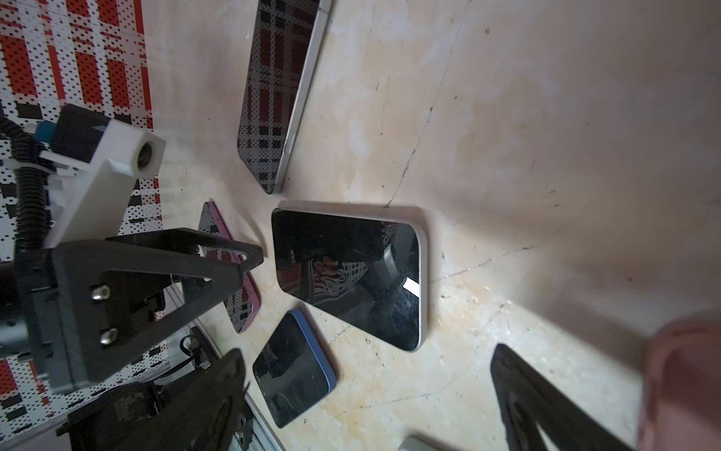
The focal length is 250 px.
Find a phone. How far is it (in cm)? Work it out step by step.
Pixel: (349, 262)
Opposite edges: (344, 320), (353, 216)
Size in pixels = √((353 − 344)² + (320 − 216)²) = 104 px
Real size ≈ 7.0 cm
Depth = focal length × real size ÷ size in pixels = 250 × 7.0 ÷ 104 = 16.8 cm
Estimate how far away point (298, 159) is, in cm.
19.4
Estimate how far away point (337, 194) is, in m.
0.173
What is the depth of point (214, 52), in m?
0.256
